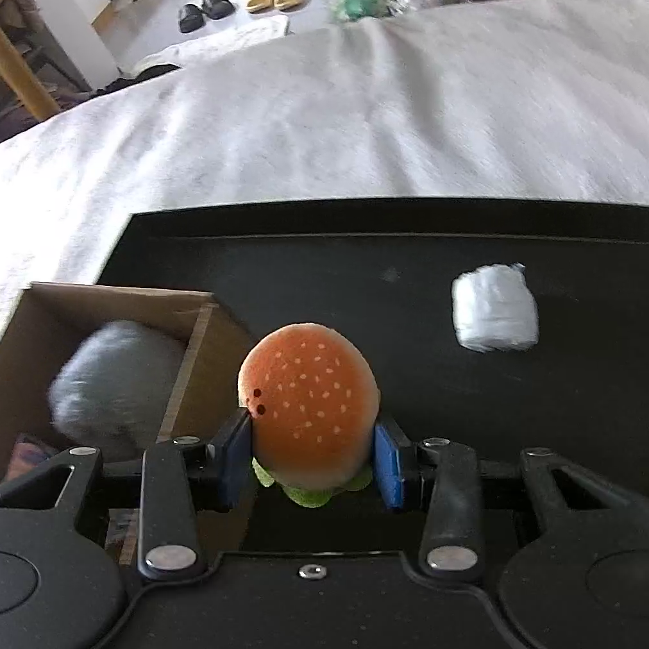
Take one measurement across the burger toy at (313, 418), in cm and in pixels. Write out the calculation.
True span ≈ 4.9 cm
Edge pixels: (294, 324), (330, 497)
Span in pixels = √((330 − 294)² + (497 − 324)²) = 177 px
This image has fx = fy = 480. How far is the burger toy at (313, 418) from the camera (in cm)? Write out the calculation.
Depth = focal length × true span / span in pixels = 480 × 4.9 / 177 = 13.3 cm
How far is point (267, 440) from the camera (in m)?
0.122
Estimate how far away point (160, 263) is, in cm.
36.8
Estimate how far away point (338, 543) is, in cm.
22.2
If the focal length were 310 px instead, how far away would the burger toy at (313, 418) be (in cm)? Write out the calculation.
Depth = focal length × true span / span in pixels = 310 × 4.9 / 177 = 8.6 cm
